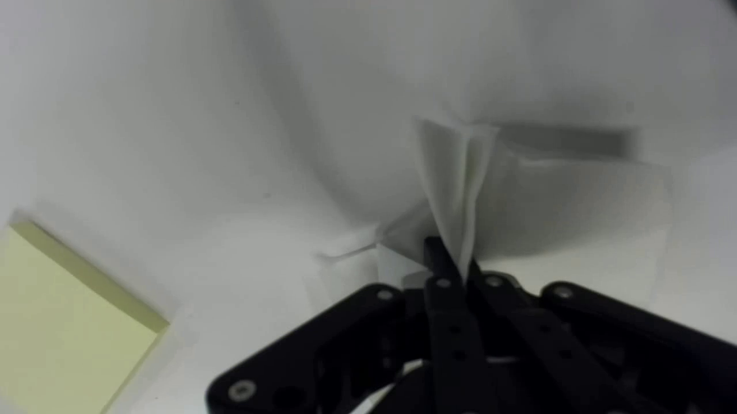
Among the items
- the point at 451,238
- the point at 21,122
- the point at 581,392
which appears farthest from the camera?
the point at 21,122

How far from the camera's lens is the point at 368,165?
0.17 metres

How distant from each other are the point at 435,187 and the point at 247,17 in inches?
3.76

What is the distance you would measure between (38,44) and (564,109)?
0.21 metres

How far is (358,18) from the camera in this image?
156 millimetres

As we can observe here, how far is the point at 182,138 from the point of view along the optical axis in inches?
6.83

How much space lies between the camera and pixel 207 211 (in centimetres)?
18.0

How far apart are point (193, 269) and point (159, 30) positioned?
0.325ft

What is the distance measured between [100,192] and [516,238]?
17.5 centimetres

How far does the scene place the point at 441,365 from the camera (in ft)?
0.28

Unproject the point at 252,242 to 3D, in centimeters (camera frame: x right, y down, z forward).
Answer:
(-5.1, 1.4, 18.2)

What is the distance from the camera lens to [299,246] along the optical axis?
0.18 m

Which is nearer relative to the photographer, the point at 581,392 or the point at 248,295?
the point at 581,392

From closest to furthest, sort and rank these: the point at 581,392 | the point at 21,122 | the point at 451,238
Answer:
the point at 581,392 → the point at 451,238 → the point at 21,122

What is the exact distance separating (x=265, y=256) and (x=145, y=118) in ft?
0.25

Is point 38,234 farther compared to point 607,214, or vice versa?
point 38,234

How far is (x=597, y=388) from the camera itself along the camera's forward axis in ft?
0.25

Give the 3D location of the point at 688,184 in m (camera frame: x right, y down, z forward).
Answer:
(0.119, -0.010, 0.160)

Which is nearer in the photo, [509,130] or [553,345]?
[553,345]

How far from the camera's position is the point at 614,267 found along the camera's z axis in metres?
0.17

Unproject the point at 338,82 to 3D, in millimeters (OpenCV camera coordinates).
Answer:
(-13, -49, 162)

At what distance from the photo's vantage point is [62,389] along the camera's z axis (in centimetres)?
19.9

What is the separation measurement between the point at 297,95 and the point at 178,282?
3.93 inches
